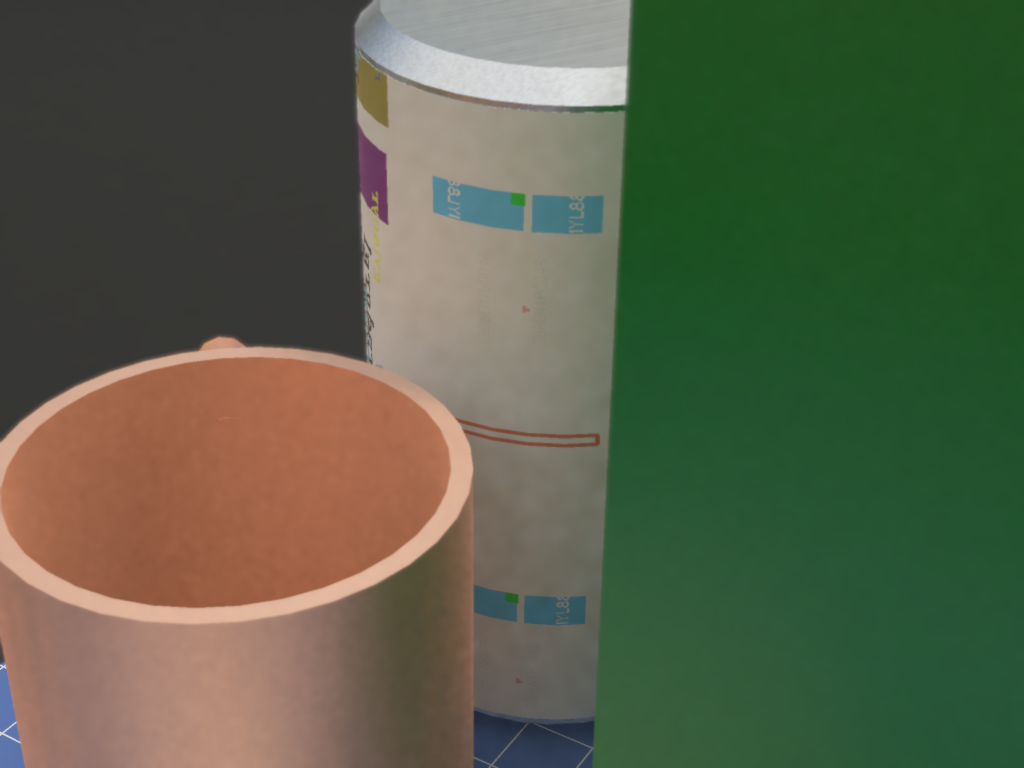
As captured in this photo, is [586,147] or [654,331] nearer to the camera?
[654,331]

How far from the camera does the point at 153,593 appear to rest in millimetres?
267

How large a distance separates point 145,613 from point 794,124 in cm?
10.1

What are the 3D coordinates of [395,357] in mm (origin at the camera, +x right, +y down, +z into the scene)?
(-19, -4, 267)

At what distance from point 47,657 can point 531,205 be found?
0.091 m

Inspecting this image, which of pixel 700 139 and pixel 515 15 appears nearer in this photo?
pixel 700 139

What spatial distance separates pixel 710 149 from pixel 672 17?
1.2cm

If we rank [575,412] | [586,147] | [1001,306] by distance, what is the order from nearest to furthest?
[1001,306] < [586,147] < [575,412]

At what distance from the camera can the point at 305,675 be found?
0.206m

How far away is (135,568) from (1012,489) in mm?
153

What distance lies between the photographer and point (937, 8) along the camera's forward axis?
136 mm

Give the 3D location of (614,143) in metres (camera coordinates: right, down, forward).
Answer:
(0.014, -0.034, 0.234)

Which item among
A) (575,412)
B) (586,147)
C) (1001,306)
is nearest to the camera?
(1001,306)

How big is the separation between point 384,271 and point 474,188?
28 millimetres

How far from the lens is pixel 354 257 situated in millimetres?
2468

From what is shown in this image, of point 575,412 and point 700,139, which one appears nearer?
point 700,139

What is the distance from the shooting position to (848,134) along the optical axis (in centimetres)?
14.4

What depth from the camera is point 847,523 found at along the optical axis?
163 millimetres

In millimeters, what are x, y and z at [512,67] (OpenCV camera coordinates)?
(0, -44, 233)

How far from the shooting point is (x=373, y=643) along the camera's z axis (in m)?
0.209

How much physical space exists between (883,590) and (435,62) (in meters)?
0.109

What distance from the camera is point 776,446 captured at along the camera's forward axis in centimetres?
16.2

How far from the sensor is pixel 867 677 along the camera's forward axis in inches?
6.74
